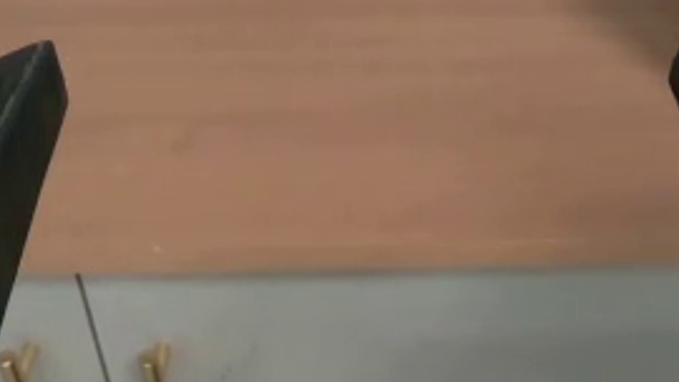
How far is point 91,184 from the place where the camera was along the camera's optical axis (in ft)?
1.378

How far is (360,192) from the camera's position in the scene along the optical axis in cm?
41.3

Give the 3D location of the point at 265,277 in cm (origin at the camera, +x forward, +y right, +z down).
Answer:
(40.5, -3.7, 4.1)

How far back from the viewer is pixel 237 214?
0.400 metres

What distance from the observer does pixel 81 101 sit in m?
0.478

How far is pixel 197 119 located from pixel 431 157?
0.135 metres

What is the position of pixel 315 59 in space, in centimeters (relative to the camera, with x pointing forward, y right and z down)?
(51.5, -1.6, -8.5)

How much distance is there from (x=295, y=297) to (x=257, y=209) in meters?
0.049

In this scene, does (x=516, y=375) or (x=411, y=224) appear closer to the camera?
(x=411, y=224)

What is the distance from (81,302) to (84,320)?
0.045ft

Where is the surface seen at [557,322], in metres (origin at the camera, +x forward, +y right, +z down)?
(0.444, 0.113, 0.068)

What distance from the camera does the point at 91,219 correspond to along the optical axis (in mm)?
398

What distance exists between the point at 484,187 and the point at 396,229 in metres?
0.056

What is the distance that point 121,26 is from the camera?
0.552 meters

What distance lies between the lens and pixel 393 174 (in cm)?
42.4

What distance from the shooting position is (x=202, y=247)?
0.384m

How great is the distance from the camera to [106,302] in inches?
16.21

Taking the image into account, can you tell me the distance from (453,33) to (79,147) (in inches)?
9.93

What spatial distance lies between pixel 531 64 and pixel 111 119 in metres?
0.257
